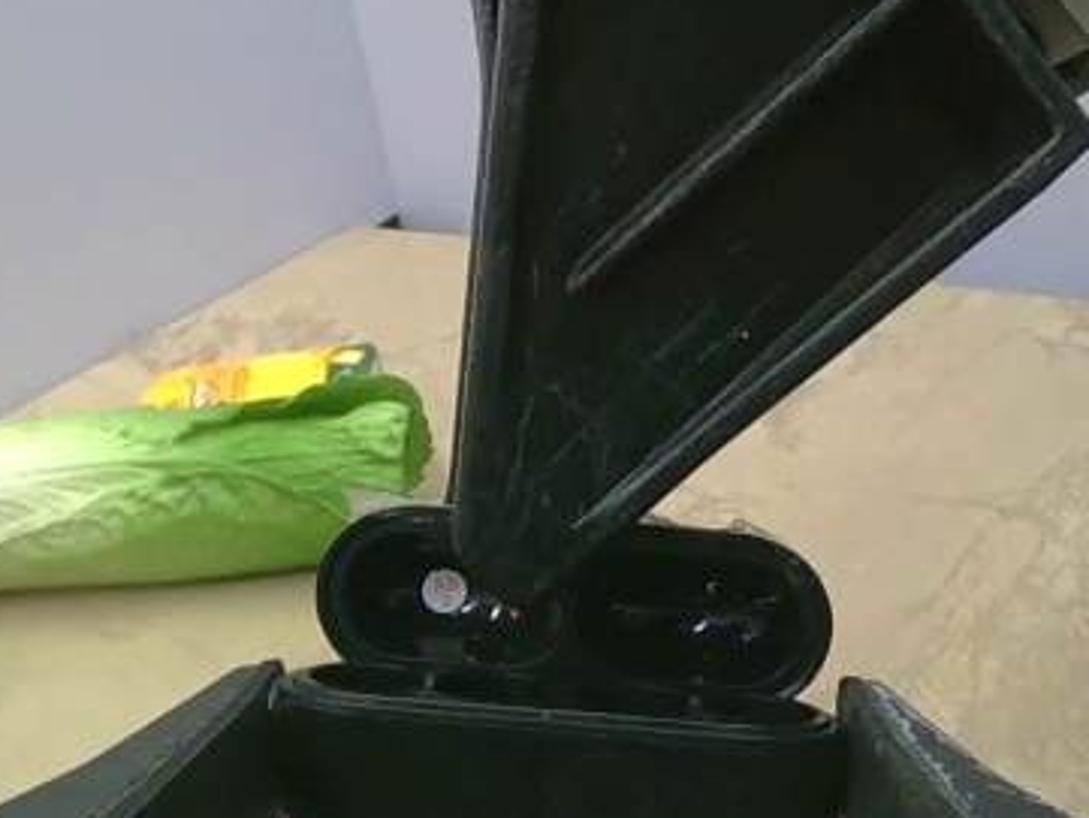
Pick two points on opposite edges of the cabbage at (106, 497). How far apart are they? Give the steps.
Physical size ≈ 7.6 cm
Edges: (96, 414), (118, 584)
Apparent size = √((118 - 96)² + (584 - 414)²) = 171 px
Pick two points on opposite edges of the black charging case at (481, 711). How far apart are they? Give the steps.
Physical size ≈ 6.2 cm
Edges: (278, 696), (841, 740)
Apparent size = √((841 - 278)² + (740 - 696)²) = 565 px
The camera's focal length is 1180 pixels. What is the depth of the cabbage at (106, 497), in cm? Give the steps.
Depth = focal length × physical size / apparent size = 1180 × 7.6 / 171 = 52.4 cm
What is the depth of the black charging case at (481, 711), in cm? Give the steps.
Depth = focal length × physical size / apparent size = 1180 × 6.2 / 565 = 12.9 cm
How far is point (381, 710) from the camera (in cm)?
12.7
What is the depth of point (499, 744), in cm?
12.7
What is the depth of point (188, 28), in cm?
77.9
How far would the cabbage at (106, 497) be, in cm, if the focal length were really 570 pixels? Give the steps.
Depth = focal length × physical size / apparent size = 570 × 7.6 / 171 = 25.3 cm
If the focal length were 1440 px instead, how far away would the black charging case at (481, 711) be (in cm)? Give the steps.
Depth = focal length × physical size / apparent size = 1440 × 6.2 / 565 = 15.8 cm
